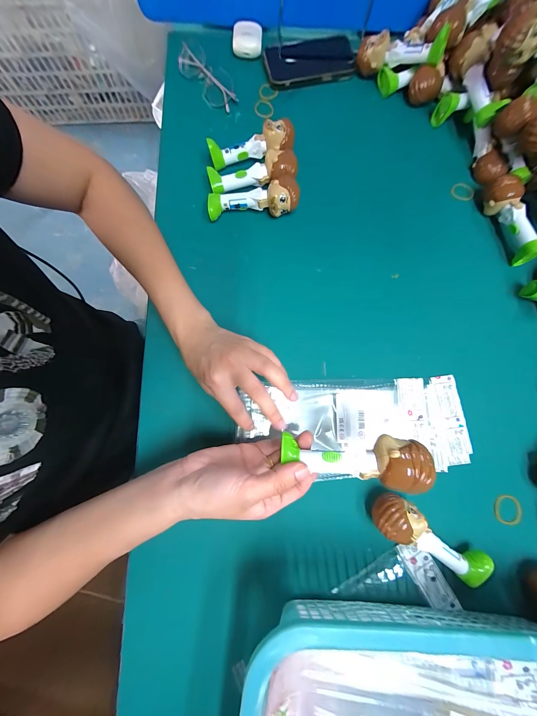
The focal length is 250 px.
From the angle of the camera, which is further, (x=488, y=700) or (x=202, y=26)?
(x=202, y=26)

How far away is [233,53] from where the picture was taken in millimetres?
414

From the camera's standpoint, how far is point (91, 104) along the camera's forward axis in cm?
127.8

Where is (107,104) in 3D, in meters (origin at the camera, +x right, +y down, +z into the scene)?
(-0.837, -1.314, 1.273)

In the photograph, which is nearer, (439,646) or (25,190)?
(439,646)

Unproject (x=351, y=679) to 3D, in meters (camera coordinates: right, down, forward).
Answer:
(0.074, 0.286, 0.218)

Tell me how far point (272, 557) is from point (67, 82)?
6.760ft

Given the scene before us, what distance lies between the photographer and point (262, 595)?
26.1 cm

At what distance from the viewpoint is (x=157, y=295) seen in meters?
0.28

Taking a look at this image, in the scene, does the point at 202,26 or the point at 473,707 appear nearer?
the point at 473,707

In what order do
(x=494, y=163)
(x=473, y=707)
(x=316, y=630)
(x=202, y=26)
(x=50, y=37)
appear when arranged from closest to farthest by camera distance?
(x=316, y=630) → (x=473, y=707) → (x=494, y=163) → (x=202, y=26) → (x=50, y=37)

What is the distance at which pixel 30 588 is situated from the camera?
0.684 feet

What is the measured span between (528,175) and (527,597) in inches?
21.41

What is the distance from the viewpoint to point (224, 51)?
16.53 inches

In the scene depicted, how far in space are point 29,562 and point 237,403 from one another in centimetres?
22.5

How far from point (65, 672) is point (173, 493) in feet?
1.17

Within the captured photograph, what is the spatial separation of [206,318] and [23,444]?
18.8 centimetres

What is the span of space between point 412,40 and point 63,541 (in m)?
0.80

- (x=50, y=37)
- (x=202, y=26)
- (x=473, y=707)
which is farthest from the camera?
(x=50, y=37)

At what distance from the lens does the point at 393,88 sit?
0.41 meters

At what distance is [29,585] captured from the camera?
0.21 metres

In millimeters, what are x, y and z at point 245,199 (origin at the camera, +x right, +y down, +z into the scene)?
(-31, -217, 335)

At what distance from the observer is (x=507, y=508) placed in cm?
29.0
